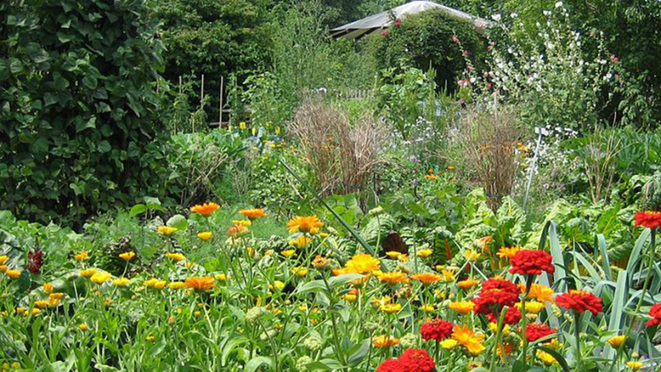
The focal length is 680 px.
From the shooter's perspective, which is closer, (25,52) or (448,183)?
(25,52)

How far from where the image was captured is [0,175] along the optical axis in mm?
4340

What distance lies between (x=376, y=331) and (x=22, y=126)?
348 centimetres

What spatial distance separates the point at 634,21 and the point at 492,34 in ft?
12.9

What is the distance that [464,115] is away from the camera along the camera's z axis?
7.83 m

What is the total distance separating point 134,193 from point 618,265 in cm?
317

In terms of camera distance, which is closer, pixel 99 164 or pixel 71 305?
pixel 71 305

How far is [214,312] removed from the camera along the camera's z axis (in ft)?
6.11

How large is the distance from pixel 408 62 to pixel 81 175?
1061 centimetres

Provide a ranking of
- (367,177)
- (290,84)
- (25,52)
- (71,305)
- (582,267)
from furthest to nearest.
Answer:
(290,84), (367,177), (25,52), (582,267), (71,305)

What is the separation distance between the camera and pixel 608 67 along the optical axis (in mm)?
9930

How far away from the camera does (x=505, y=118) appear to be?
19.0ft

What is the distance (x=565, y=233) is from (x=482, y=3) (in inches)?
763

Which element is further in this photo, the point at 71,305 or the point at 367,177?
the point at 367,177

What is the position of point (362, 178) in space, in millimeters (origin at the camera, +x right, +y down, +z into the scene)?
(245, -56, 5191)

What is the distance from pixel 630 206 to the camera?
15.5 feet

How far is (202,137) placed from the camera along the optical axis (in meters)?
6.50

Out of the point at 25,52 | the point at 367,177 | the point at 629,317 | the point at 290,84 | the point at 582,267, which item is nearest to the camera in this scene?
the point at 629,317

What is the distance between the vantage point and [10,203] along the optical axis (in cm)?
444

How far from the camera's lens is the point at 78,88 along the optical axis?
454 cm

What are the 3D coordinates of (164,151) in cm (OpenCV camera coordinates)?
(-121, -25, 498)

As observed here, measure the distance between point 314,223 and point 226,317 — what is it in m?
0.37

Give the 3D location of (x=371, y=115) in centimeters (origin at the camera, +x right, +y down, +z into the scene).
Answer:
(34, -58, 561)
